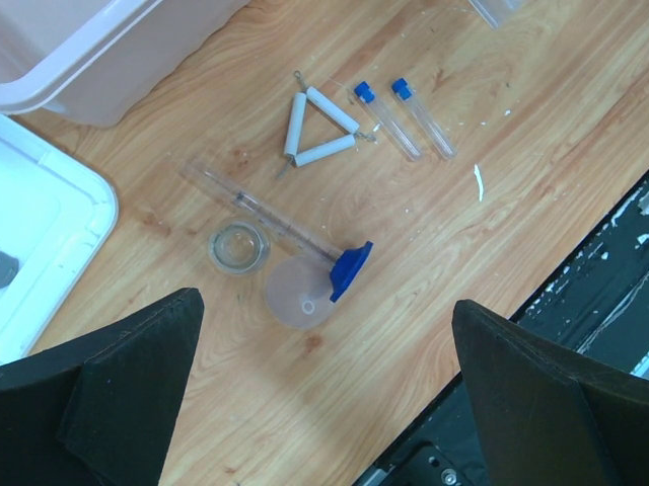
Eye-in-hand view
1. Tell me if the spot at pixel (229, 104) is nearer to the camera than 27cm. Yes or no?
No.
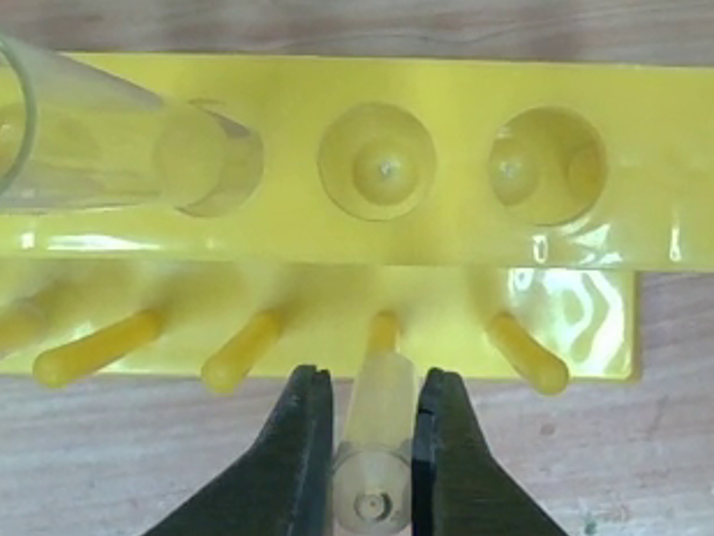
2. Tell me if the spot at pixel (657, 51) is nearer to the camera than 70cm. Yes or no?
Yes.
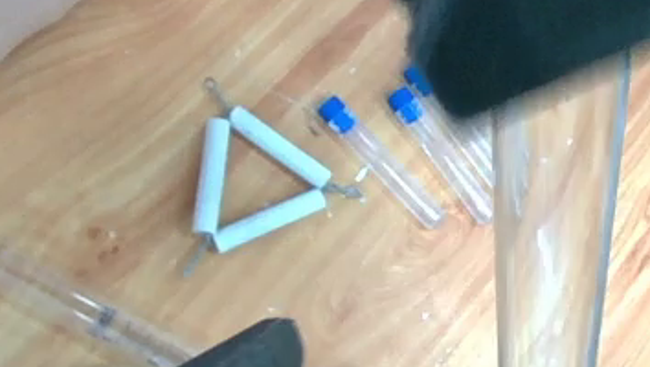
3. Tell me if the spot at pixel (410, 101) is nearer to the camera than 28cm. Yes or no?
No.
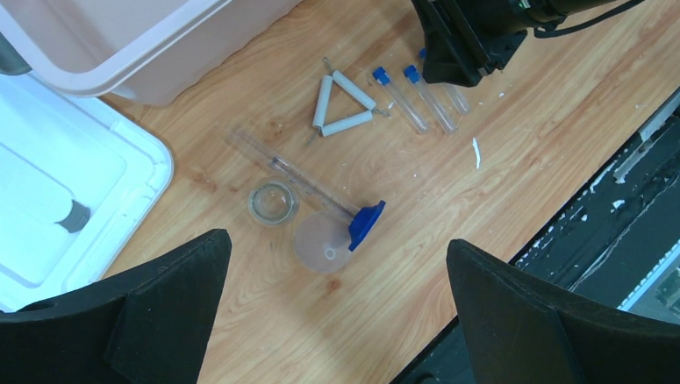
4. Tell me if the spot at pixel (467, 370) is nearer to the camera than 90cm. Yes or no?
Yes.
